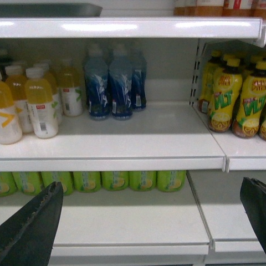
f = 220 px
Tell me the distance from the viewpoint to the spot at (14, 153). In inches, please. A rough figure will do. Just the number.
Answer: 21
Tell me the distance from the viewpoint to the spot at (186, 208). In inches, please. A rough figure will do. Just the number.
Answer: 28
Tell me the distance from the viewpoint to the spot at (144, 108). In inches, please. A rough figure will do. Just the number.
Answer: 31
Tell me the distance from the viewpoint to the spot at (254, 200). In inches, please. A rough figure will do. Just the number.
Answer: 4
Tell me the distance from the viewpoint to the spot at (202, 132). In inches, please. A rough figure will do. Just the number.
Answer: 25
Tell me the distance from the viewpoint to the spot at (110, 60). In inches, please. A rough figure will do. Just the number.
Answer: 26
